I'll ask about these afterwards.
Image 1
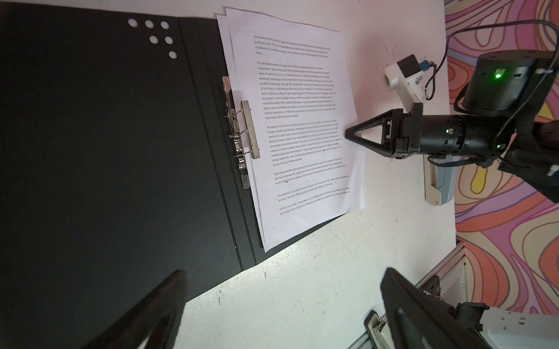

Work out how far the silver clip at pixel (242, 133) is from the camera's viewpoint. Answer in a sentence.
Its depth is about 26.3 centimeters.
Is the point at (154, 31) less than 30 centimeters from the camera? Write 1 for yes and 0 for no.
1
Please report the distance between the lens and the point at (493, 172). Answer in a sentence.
Its depth is about 57.1 centimeters.
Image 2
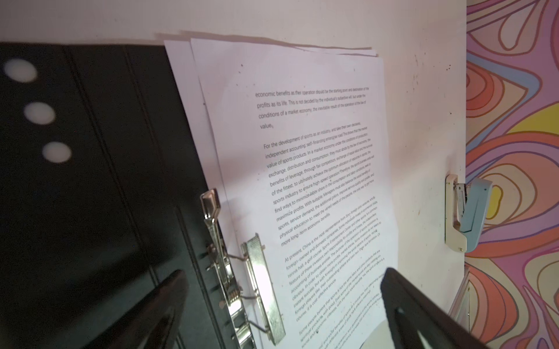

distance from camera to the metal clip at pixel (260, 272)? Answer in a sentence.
I'd estimate 14.1 centimeters.
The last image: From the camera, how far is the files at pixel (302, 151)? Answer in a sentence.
Its depth is about 16.1 centimeters.
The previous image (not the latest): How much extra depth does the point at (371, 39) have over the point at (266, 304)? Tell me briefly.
Close to 10.6 centimeters.
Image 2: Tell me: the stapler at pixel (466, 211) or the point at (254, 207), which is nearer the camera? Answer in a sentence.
That would be the point at (254, 207).
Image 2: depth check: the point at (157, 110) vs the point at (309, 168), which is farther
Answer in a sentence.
The point at (309, 168) is more distant.
